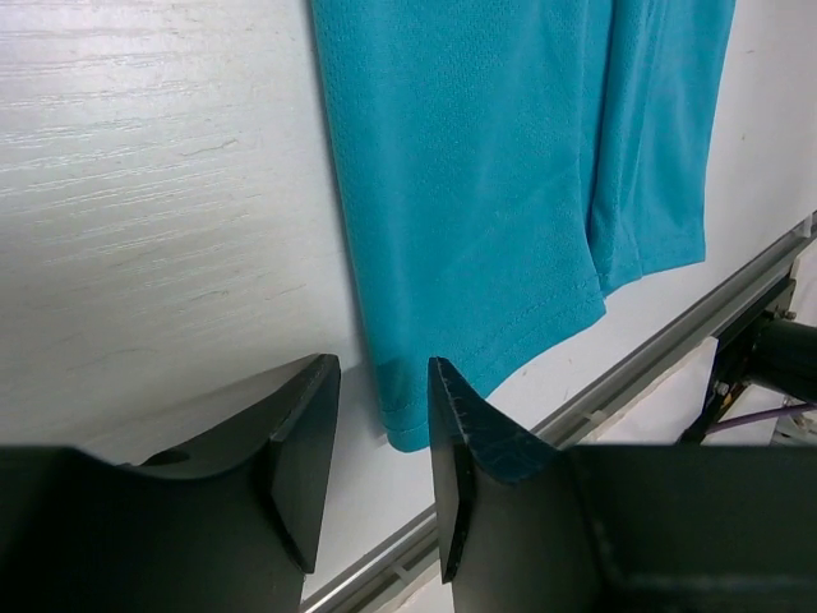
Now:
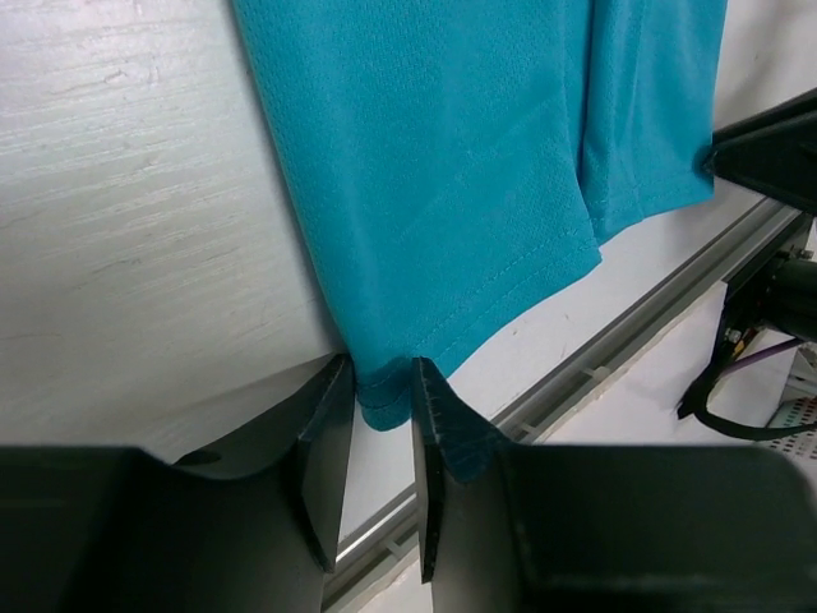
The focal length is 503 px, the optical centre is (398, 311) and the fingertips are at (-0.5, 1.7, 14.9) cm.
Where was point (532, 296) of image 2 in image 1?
[545, 342]
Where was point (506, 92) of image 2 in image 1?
[530, 163]
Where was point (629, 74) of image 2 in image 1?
[634, 151]
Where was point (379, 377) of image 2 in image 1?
[405, 401]
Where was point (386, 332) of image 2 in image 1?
[417, 365]
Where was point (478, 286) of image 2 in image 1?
[498, 330]
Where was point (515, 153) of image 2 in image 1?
[535, 215]
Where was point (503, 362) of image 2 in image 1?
[512, 401]
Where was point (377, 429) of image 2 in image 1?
[402, 450]
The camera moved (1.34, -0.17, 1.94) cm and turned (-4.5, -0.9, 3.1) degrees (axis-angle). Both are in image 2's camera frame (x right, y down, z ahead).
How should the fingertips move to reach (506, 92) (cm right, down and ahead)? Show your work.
Match in image 1: (530, 163)
Lens distortion: small
With the camera's turn undone = (530, 163) rotated by (4.5, 0.9, -3.1) degrees = (533, 111)
Parallax in x = 533 - 506 = 27 px
Pixels from centre = 533 - 398 = 135 px
Depth = (focal length * move right - pixels from centre * move ahead) / parallax = (503 * 1.34 - 135 * 1.94) / 27 = (674.02 - 261.9) / 27 = 412.12 / 27 = 15.3 cm
Right of the camera = (x - centre x) * depth / focal length = (506 - 398) * 15.3 / 503 = 3.3 cm
Down from the camera = (y - centre y) * depth / focal length = (92 - 311) * 15.3 / 503 = -6.7 cm
From the fingertips = (right, down, depth) - fingertips = (3.3, -6.7, 15.3) - (-0.5, 1.7, 14.9) = (3.8, -8.4, 0.4) cm
Between the fingers? no
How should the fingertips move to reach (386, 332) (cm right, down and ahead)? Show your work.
Match in image 1: (417, 365)
Lens distortion: small
With the camera's turn undone = (417, 365) rotated by (4.5, 0.9, -3.1) degrees = (427, 324)
Parallax in x = 427 - 386 = 41 px
Pixels from centre = 427 - 398 = 29 px
Depth = (focal length * move right - pixels from centre * move ahead) / parallax = (503 * 1.34 - 29 * 1.94) / 41 = (674.02 - 56.26) / 41 = 617.76 / 41 = 15.1 cm
Right of the camera = (x - centre x) * depth / focal length = (386 - 398) * 15.1 / 503 = -0.4 cm
Down from the camera = (y - centre y) * depth / focal length = (332 - 311) * 15.1 / 503 = 0.6 cm
From the fingertips = (right, down, depth) - fingertips = (-0.4, 0.6, 15.1) - (-0.5, 1.7, 14.9) = (0.1, -1.1, 0.2) cm
Between the fingers? maybe
